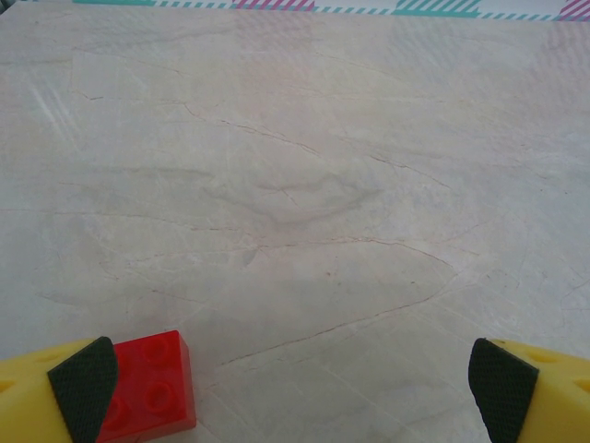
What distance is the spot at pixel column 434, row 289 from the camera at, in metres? About 0.171 m from the camera.
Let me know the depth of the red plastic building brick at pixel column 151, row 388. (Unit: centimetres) Estimated at 12.3 cm.
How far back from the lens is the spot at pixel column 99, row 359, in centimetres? Looks like 8.6 cm.
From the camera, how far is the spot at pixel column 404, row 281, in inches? Roughly 6.8 in from the viewpoint.
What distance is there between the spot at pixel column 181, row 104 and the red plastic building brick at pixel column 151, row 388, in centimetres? approx 19.6 cm
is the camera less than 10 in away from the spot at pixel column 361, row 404 Yes
